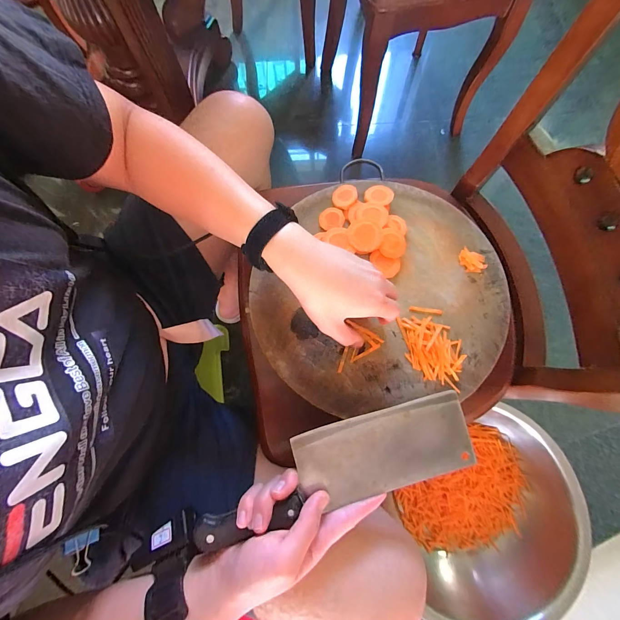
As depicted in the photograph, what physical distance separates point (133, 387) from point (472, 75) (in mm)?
1146

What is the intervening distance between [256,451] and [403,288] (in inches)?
11.89

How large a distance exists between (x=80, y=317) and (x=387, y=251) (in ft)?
1.145

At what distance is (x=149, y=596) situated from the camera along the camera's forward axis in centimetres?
27.0

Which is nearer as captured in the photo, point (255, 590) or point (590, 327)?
point (255, 590)

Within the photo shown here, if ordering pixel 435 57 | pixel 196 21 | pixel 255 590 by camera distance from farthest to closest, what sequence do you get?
pixel 435 57 > pixel 196 21 > pixel 255 590

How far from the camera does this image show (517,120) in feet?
1.206

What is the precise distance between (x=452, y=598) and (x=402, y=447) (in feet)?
1.412

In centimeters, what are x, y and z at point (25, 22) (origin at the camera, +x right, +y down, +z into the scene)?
(-22.0, -22.2, 22.4)

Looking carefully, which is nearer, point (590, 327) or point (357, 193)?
point (590, 327)

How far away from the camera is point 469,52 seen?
1176 mm

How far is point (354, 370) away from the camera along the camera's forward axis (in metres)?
0.368

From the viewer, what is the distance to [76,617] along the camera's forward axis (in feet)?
0.902

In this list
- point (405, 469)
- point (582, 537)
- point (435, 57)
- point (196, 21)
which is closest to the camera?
point (405, 469)

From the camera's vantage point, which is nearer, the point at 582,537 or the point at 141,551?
the point at 141,551

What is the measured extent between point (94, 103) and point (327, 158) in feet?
3.250

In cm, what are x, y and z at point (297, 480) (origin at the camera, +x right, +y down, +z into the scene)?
(-1.3, 17.2, 29.2)

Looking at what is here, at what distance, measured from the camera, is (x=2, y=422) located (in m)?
0.177

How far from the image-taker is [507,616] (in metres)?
0.466

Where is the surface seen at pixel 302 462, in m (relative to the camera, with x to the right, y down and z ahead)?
(-0.007, 0.155, 0.296)

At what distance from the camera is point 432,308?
387 mm

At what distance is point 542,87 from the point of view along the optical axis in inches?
12.99

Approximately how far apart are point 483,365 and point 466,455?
0.385ft
